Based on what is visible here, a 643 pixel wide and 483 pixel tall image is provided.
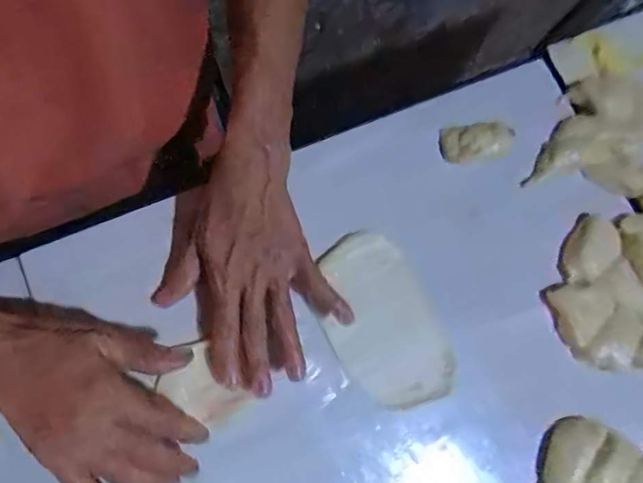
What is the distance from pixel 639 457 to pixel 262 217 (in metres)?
0.333

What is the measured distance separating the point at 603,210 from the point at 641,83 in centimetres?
12.9

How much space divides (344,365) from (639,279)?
0.246m

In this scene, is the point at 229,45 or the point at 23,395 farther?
the point at 229,45

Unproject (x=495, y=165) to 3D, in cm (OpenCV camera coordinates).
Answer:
(15.7, -7.1, 53.4)

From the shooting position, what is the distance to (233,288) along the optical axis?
38.5cm

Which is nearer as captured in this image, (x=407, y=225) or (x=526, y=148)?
(x=526, y=148)

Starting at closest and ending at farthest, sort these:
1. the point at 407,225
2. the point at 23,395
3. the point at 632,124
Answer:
the point at 23,395 < the point at 632,124 < the point at 407,225

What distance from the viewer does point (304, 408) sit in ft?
1.379

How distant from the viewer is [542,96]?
0.527 m

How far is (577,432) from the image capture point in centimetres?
44.3

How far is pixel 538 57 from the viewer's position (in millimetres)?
534

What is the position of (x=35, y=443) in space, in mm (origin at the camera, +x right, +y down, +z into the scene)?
(-178, 126, 305)

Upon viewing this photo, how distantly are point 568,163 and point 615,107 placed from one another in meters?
0.058

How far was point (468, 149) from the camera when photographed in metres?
0.475

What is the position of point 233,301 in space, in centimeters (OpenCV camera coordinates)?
(-6.7, 4.4, 38.5)

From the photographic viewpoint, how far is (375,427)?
1.394 ft

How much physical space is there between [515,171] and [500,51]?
121 mm

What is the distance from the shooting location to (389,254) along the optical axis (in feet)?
1.504

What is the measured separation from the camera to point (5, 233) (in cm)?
37.5

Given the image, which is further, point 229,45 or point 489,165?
point 489,165

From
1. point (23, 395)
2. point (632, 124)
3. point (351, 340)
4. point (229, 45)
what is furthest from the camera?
point (632, 124)

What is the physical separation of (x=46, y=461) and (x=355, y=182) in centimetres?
45.2
